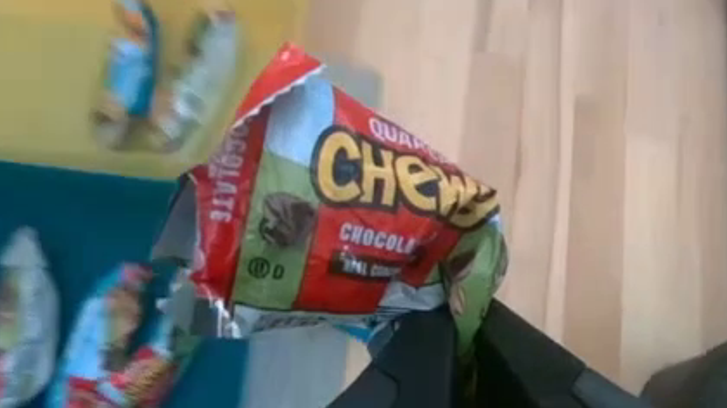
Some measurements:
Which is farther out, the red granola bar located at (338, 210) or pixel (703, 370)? pixel (703, 370)
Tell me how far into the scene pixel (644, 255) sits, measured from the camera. approx. 43.3 cm
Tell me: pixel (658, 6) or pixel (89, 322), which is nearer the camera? pixel (89, 322)
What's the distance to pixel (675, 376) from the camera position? approx. 36.2 cm
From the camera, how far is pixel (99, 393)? approx. 35.5 cm
